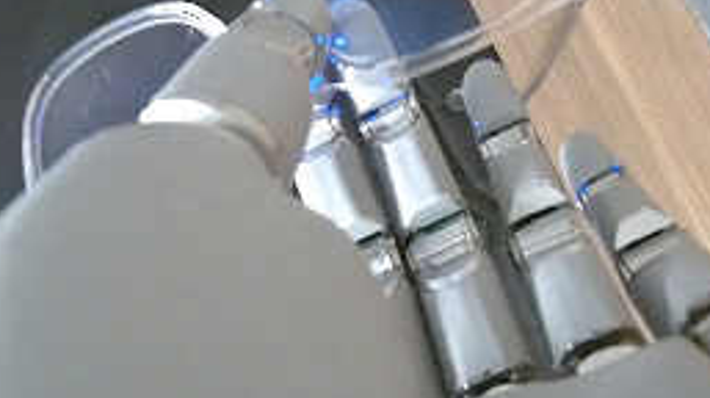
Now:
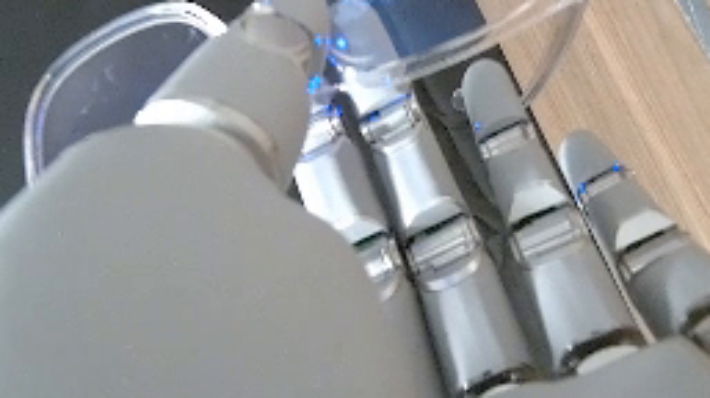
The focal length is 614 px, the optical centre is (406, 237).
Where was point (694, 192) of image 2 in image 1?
[686, 171]
